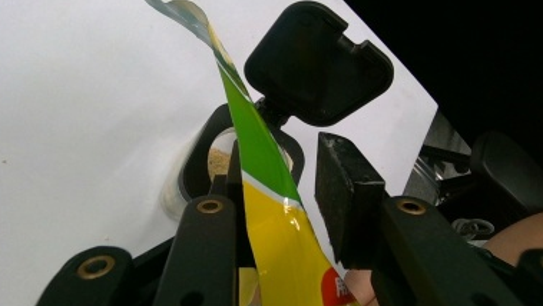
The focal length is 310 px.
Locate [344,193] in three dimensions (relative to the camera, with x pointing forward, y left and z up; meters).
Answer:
(0.084, -0.019, -0.011)

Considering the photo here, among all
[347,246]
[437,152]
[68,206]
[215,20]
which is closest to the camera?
[347,246]

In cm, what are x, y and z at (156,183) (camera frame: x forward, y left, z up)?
(24.8, 9.3, -2.5)

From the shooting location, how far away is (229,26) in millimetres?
328

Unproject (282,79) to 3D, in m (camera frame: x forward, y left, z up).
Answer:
(0.193, -0.007, 0.046)

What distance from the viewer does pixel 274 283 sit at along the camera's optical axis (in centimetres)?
7.6

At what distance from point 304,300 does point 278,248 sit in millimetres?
14

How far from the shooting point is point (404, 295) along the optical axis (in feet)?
0.23

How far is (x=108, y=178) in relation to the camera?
0.761 ft

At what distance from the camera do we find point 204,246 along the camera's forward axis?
2.42 inches

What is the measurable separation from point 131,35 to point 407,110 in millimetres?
352

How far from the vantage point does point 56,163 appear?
218 mm

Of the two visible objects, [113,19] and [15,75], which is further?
[113,19]

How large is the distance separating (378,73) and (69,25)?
24.7cm

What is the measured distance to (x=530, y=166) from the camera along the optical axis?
0.40m

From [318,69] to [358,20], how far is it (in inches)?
11.88

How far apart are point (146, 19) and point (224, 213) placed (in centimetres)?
27.5

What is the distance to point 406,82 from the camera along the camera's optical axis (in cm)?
44.6

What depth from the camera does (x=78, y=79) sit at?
24.1 centimetres

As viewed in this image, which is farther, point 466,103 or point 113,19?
point 466,103

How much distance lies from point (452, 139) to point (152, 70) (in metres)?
1.67

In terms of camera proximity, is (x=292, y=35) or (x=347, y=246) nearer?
(x=347, y=246)

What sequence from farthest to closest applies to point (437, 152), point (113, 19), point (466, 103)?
point (437, 152) > point (466, 103) > point (113, 19)
